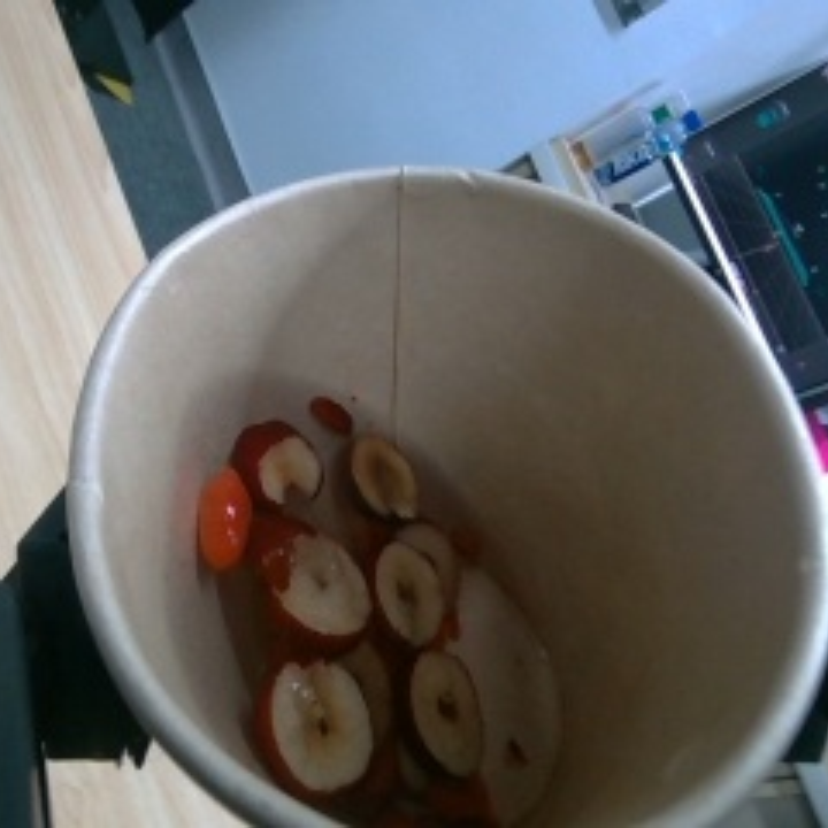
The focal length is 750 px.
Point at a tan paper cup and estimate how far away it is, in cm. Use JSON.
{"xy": [460, 501], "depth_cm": 13.9}
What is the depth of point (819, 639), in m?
0.07
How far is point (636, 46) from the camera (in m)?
1.28
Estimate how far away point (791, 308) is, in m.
1.58
